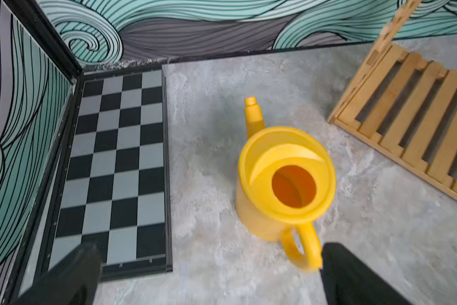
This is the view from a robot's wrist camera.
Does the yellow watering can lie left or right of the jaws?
Hmm, right.
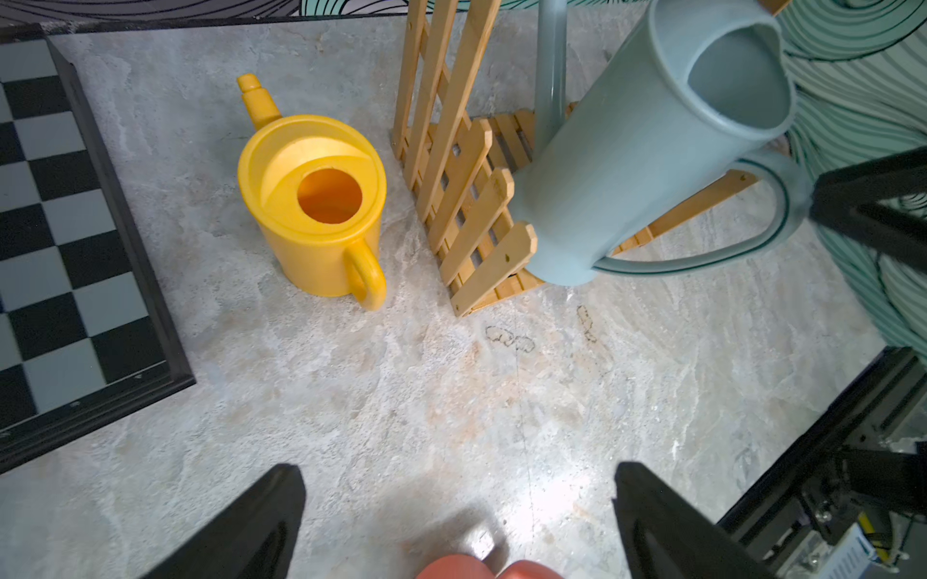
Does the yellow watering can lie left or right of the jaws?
Hmm, left.
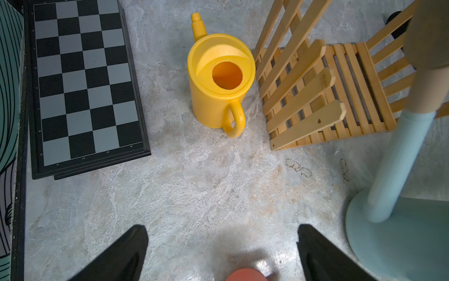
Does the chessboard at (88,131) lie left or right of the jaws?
Hmm, left.
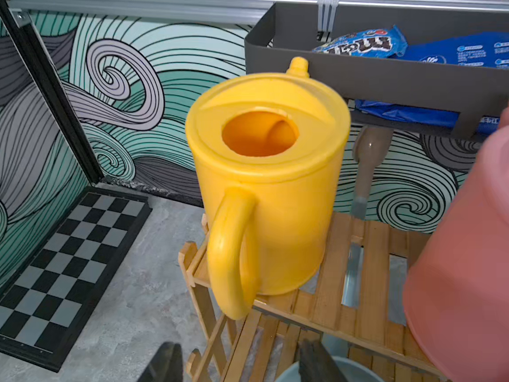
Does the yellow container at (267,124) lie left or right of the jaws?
Hmm, right.
